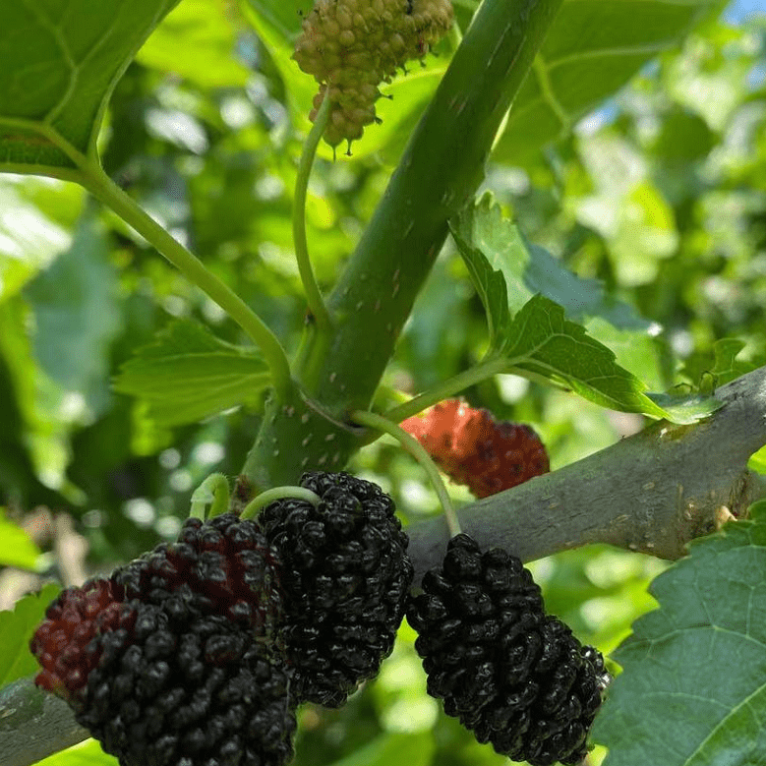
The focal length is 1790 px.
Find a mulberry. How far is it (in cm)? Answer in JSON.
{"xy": [178, 663], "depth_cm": 16.1}
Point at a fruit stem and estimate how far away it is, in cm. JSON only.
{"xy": [299, 231], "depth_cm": 18.9}
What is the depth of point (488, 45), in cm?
19.7
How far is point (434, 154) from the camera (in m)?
0.197
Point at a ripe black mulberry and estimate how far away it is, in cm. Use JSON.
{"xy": [337, 584], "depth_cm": 17.4}
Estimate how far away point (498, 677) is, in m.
0.178
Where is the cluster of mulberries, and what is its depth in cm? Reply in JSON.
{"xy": [303, 640], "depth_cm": 17.9}
